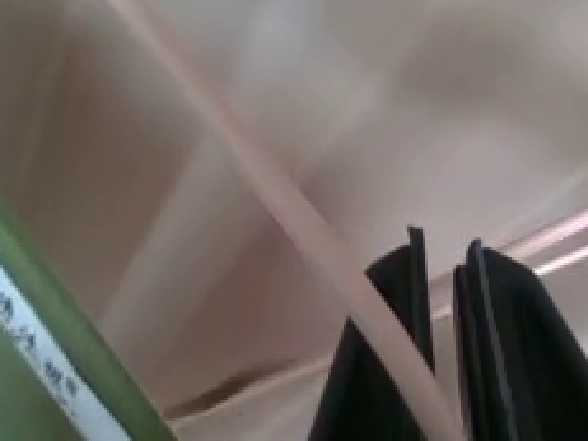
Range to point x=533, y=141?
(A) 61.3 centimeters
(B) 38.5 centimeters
(A) 61.3 centimeters
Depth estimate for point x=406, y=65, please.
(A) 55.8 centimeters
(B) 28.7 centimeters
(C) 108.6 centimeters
(A) 55.8 centimeters
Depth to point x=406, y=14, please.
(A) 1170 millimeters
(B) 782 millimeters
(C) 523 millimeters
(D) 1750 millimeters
(C) 523 millimeters
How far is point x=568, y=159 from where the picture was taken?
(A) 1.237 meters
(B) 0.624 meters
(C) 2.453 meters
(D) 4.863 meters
(B) 0.624 meters
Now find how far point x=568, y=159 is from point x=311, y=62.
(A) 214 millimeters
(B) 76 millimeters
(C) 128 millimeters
(A) 214 millimeters
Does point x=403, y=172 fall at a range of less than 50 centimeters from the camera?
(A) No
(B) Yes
(A) No
